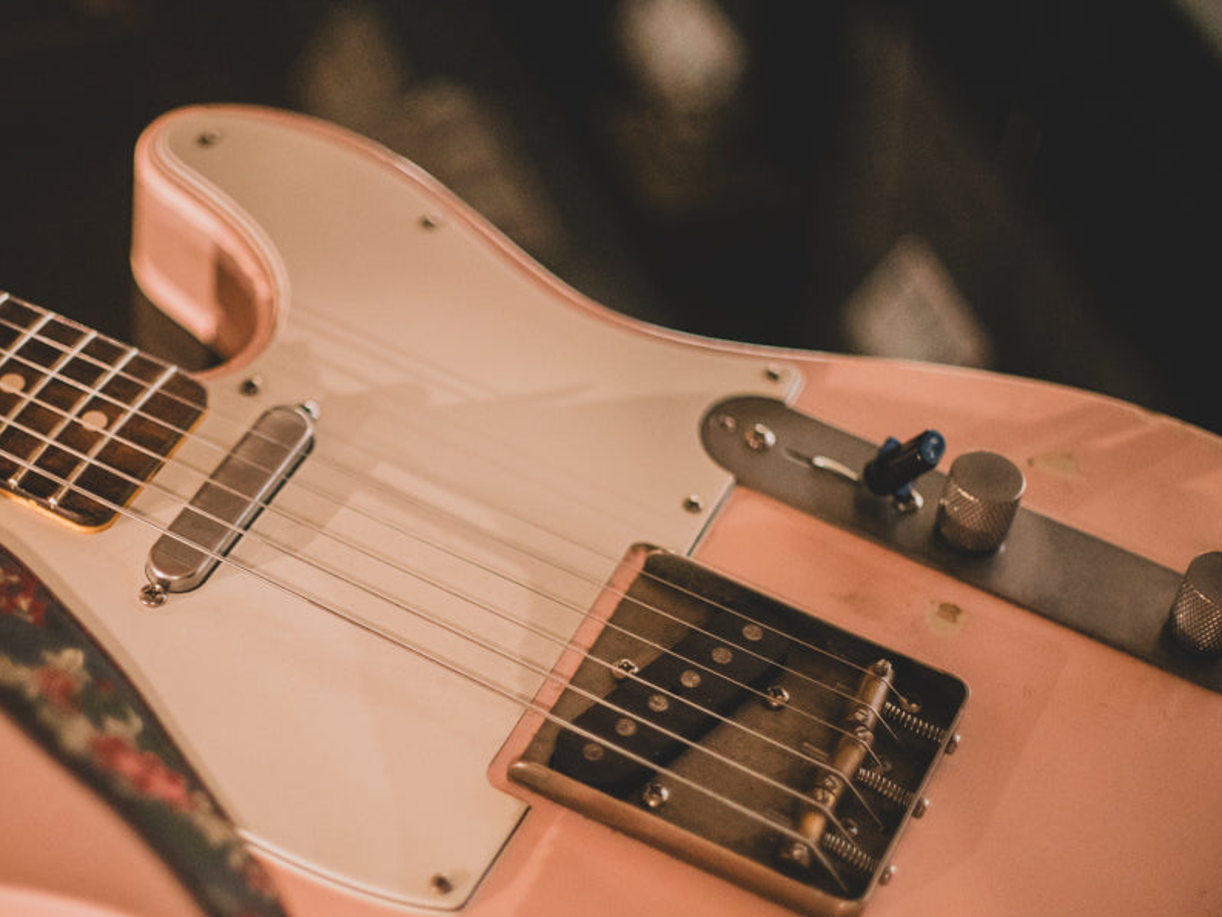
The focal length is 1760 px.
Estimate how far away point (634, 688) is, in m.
0.423
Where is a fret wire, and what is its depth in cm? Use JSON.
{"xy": [23, 390], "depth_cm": 46.3}
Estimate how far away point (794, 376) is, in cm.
49.1
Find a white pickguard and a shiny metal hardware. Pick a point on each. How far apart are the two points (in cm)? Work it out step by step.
White pickguard: pixel (390, 520), depth ≈ 45.2 cm
Shiny metal hardware: pixel (1013, 557), depth ≈ 45.2 cm
Offset across the image ≈ 16.0 cm
Depth offset = 45.2 − 45.2 = 0.0 cm
Distance = √(offset across the image² + depth offset²) = √(16.0² + 0.0²) = 16.0 cm
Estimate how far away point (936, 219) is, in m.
0.622
